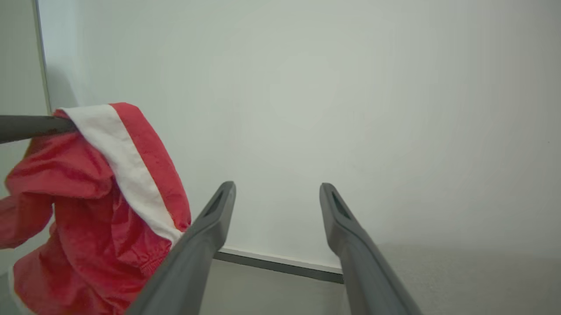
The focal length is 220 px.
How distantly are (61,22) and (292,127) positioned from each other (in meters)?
0.919

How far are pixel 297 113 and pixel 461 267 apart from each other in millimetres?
527

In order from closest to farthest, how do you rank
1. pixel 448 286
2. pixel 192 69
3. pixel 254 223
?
pixel 448 286 < pixel 192 69 < pixel 254 223

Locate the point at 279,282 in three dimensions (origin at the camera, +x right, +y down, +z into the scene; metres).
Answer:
(0.003, 0.392, 0.774)

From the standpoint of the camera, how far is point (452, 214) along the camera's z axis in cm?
63.8

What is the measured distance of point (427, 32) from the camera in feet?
1.726

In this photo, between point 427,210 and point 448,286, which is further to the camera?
point 427,210

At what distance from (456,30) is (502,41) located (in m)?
0.118

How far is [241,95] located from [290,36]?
22.0cm

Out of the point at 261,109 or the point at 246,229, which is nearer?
the point at 261,109

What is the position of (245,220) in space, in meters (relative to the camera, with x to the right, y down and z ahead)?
(-0.123, 0.170, 0.795)

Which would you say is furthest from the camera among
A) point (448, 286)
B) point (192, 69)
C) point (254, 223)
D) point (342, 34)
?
point (254, 223)

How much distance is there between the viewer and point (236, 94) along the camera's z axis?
0.671m

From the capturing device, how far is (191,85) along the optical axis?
69.2cm

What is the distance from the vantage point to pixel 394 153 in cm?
62.5

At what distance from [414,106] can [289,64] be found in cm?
37.3

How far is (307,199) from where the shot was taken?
72.2cm

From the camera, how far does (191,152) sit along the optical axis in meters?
0.760

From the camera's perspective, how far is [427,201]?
0.643m

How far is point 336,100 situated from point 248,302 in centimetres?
69.3

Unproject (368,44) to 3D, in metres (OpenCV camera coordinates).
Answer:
(0.243, -0.352, 0.563)

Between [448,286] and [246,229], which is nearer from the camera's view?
[448,286]

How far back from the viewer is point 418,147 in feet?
1.987
